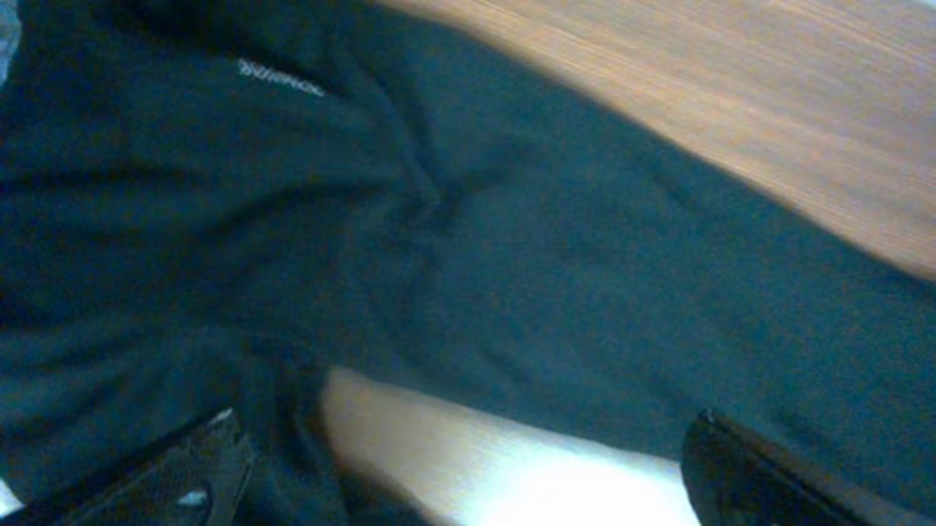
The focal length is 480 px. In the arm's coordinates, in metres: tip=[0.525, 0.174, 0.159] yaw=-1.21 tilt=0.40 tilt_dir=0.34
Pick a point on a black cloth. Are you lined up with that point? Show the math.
Black cloth: at (424, 227)
Going straight down, the gripper lands at: (462, 317)
Error right in the picture ≈ -0.021 m
Error up in the picture ≈ 0.049 m
Picture right, in the arm's axes = (cos(yaw), sin(yaw)) = (cos(-1.21), sin(-1.21)) = (0.353, -0.936)
Picture up, in the arm's axes = (-sin(yaw), cos(yaw)) = (0.936, 0.353)
Move = error right × picture right + error up × picture up = -0.021 × (0.353, -0.936) + 0.049 × (0.936, 0.353) = (0.038, 0.037) m
Goal = tip + move = (0.525, 0.174) + (0.038, 0.037) = (0.563, 0.211) m
Length of the move = √(0.038² + 0.037²) = 0.053 m
Lined up (within 0.02 m)? 0.053 ≥ 0.02, so no
